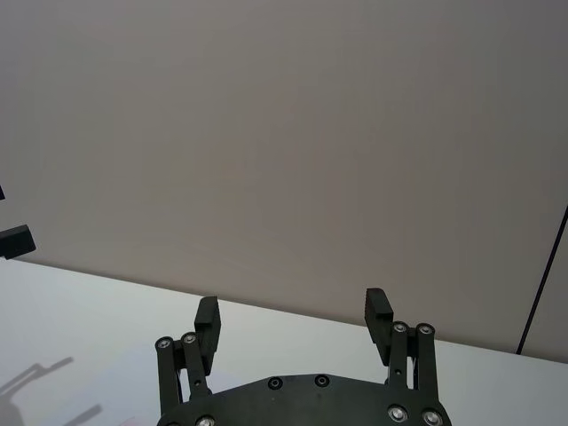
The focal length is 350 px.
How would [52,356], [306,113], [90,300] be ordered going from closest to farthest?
[306,113] < [52,356] < [90,300]

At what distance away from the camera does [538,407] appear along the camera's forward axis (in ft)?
1.173

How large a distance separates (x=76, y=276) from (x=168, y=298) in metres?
0.177

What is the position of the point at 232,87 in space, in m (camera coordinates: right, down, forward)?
(-0.055, -0.141, 0.390)

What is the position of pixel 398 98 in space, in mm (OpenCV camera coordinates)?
(117, -115, 348)

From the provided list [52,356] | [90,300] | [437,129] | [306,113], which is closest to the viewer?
[437,129]

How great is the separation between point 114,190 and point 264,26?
1.011 ft

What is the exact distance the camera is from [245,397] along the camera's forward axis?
97 mm

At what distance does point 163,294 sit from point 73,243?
0.595ft

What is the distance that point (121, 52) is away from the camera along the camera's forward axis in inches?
16.18

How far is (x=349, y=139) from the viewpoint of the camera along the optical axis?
1.241 ft

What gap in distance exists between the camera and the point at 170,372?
12.5 cm

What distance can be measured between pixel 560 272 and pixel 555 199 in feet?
0.283

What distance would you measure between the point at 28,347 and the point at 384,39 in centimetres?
53.3

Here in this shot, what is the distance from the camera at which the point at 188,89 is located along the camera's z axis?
1.331ft

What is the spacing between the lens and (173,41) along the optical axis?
1.274ft

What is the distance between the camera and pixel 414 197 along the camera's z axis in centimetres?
38.4

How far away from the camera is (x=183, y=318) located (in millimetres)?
476

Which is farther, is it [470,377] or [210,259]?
[210,259]

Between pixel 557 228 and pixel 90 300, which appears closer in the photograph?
pixel 557 228

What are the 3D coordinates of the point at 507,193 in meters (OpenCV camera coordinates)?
(0.230, -0.020, 0.355)

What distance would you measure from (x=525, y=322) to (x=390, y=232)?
191mm

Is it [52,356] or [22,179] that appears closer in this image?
[52,356]
